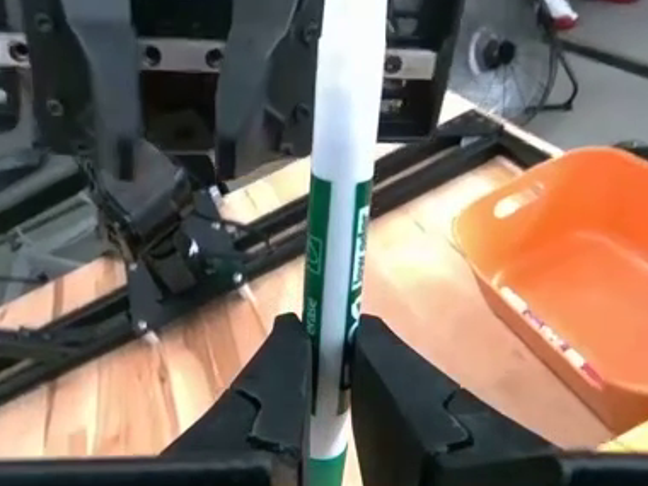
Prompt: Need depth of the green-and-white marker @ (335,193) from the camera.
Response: Around 3 inches.

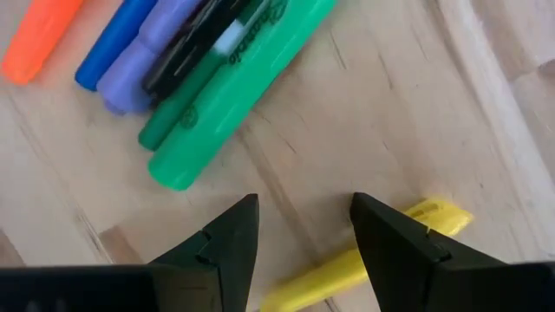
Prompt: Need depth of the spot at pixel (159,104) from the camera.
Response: Around 4 inches.

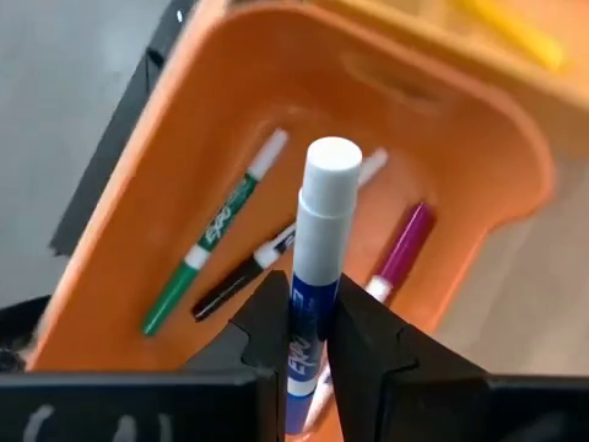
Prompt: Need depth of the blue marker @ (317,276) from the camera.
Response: Around 3 inches.

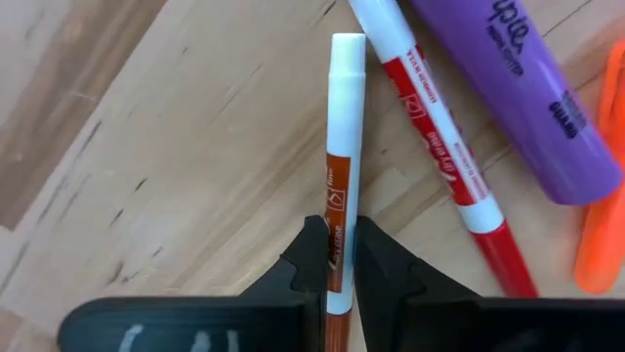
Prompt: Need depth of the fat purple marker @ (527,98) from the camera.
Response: Around 3 inches.

